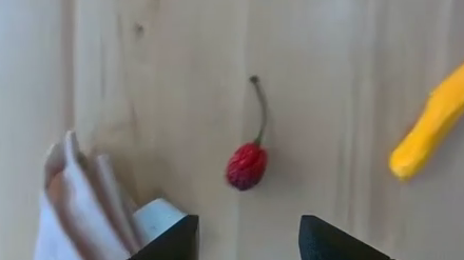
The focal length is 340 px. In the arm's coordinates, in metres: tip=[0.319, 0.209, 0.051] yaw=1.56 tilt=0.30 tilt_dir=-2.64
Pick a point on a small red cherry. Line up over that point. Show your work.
Small red cherry: pixel (246, 167)
Spot straight below the gripper: (265, 201)
Offset right in the picture ≈ -0.008 m
Offset up in the picture ≈ 0.018 m
Picture right, in the arm's axes = (cos(yaw), sin(yaw)) = (cos(1.56), sin(1.56)) = (0.011, 1.000)
Picture up, in the arm's axes = (-sin(yaw), cos(yaw)) = (-1.000, 0.011)
Move = offset right × picture right + offset up × picture up = -0.008 × (0.011, 1.000) + 0.018 × (-1.000, 0.011) = (-0.018, -0.008) m
New position = tip + move = (0.319, 0.209) + (-0.018, -0.008) = (0.301, 0.201) m
Length of the move = √((-0.018)² + (-0.008)²) = 0.01970 m
Lined up before moving (within 0.02 m)? 0.01970 < 0.02, so yes
